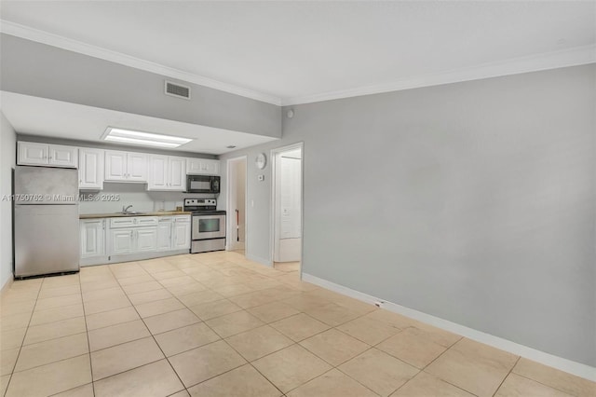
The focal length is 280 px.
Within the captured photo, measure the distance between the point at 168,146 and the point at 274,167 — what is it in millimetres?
2238

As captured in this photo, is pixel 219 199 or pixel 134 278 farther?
pixel 219 199

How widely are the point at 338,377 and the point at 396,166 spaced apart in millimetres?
2225

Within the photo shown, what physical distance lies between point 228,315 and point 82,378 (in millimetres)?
1338

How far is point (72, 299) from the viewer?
3.54 m

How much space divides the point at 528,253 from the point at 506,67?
1.65m

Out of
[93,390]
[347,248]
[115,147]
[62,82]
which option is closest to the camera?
[93,390]

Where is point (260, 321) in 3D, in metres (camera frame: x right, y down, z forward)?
(-0.40, 1.30, 2.99)

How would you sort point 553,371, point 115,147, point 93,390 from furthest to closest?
point 115,147, point 553,371, point 93,390

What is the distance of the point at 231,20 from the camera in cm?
231

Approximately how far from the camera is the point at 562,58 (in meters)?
2.29

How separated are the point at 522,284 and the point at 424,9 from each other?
238 cm

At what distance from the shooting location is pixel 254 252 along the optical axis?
5559 mm

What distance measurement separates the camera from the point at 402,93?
126 inches

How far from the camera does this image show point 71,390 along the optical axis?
6.23ft

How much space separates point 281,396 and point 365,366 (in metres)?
0.73

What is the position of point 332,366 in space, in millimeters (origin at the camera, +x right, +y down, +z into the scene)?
(275, 1323, 2219)

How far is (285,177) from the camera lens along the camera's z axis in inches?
206

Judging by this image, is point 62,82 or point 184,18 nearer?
point 184,18

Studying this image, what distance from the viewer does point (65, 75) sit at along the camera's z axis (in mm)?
2816

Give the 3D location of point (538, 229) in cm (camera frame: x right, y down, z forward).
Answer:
(203, 26, 238)

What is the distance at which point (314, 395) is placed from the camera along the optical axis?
6.20 ft

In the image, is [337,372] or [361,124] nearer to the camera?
[337,372]
